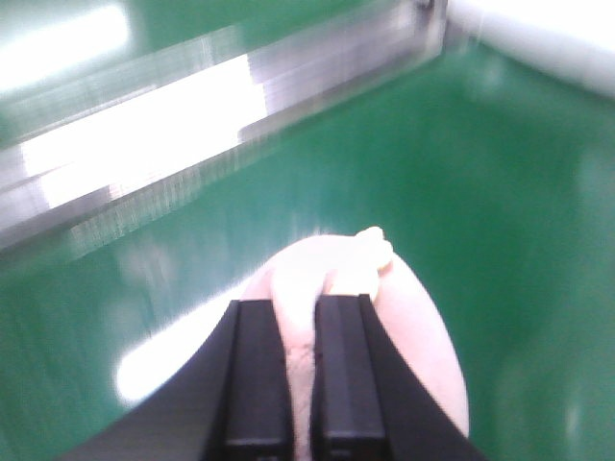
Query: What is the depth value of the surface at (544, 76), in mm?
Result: 388 mm
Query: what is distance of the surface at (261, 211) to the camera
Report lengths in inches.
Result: 12.7 in
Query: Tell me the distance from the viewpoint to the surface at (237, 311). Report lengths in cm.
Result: 10.7 cm
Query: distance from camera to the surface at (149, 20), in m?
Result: 0.479 m
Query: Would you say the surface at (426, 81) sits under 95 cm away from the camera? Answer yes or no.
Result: Yes
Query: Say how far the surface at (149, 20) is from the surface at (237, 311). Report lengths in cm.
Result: 44.9 cm
